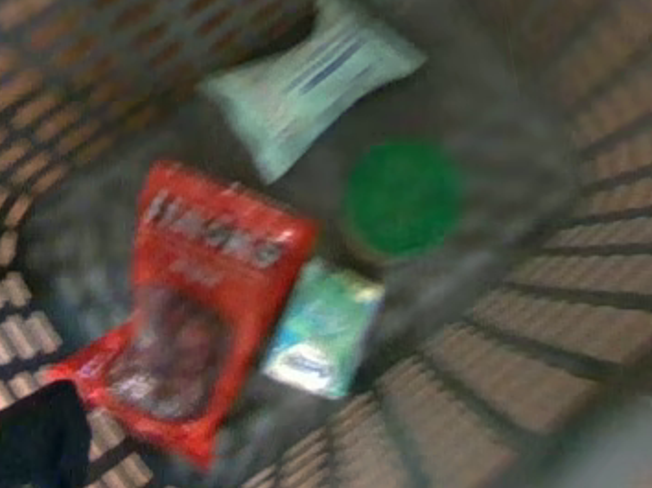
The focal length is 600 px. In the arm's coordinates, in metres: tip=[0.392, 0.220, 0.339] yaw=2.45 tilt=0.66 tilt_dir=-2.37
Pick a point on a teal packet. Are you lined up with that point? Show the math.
Teal packet: pixel (314, 356)
Where the gripper would land if lowered vertically: (347, 344)
Offset right in the image: about -0.021 m
Offset up in the image: about -0.007 m
Image right, in the arm's axes = (cos(yaw), sin(yaw)) = (cos(2.45), sin(2.45)) = (-0.770, 0.638)
Image up, in the arm's axes = (-sin(yaw), cos(yaw)) = (-0.638, -0.770)
Move = offset right * image right + offset up * image up = -0.021 * (-0.770, 0.638) + (-0.007) * (-0.638, -0.770) = (0.021, -0.008) m
Goal = tip + move = (0.392, 0.220) + (0.021, -0.008) = (0.413, 0.212) m
Length of the move = sqrt(0.021^2 + (-0.008)^2) = 0.022 m
Lined up (within 0.02 m)? 0.022 >= 0.02, so no
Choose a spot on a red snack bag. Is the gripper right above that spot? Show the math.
Red snack bag: pixel (223, 245)
Where the gripper would land if lowered vertically: (347, 344)
Offset right in the image: about -0.081 m
Offset up in the image: about 0.060 m
Image right, in the arm's axes = (cos(yaw), sin(yaw)) = (cos(2.45), sin(2.45)) = (-0.770, 0.638)
Image up, in the arm's axes = (-sin(yaw), cos(yaw)) = (-0.638, -0.770)
Move = offset right * image right + offset up * image up = -0.081 * (-0.770, 0.638) + 0.060 * (-0.638, -0.770) = (0.024, -0.098) m
Goal = tip + move = (0.392, 0.220) + (0.024, -0.098) = (0.416, 0.122) m
Length of the move = sqrt(0.024^2 + (-0.098)^2) = 0.101 m
Lined up (within 0.02 m)? 0.101 >= 0.02, so no
